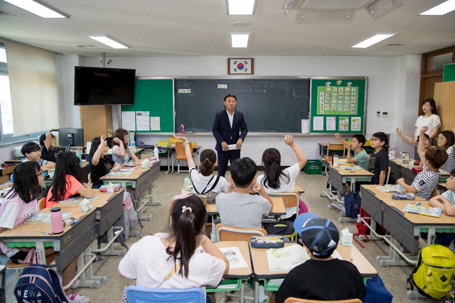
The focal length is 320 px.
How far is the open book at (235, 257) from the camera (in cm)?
207.8
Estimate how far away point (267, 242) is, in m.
2.215
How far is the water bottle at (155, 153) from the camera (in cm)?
558.2
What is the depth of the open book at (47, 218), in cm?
274.6
